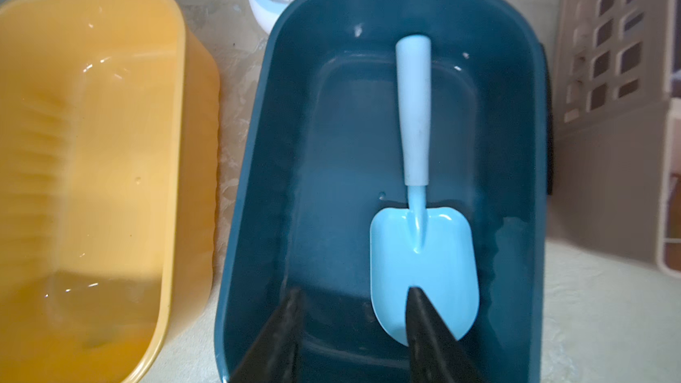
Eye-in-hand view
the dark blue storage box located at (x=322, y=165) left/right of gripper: Left
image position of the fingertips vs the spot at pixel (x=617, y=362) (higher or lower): Higher
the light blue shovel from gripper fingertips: 0.109 meters
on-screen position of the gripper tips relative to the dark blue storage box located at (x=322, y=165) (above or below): Below
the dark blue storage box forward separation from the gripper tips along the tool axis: 0.129 meters
